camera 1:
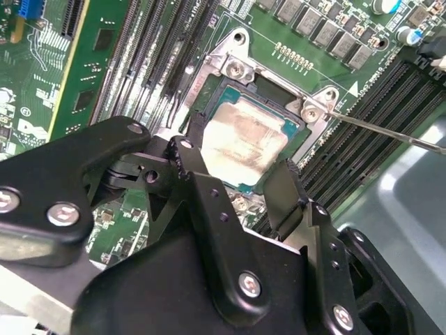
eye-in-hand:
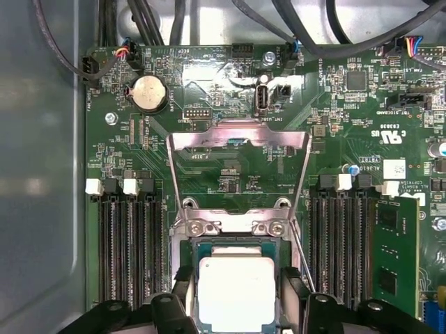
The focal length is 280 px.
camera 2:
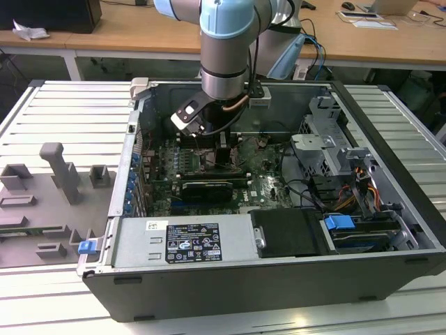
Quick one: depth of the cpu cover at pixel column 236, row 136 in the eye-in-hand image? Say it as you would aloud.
Sixteen centimetres.
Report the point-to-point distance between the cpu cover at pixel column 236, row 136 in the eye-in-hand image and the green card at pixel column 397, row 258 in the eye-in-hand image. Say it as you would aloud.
Eleven centimetres.
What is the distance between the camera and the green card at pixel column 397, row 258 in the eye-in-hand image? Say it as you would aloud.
Fourteen centimetres.
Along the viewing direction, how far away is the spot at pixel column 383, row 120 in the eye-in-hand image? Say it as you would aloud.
Sixteen centimetres.
